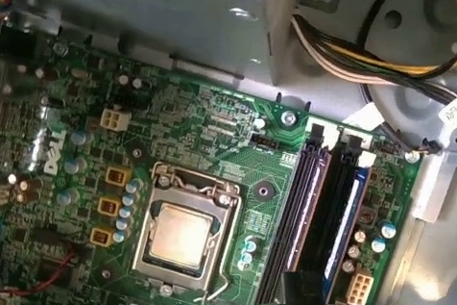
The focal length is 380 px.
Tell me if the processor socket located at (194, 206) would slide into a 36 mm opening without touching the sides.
no
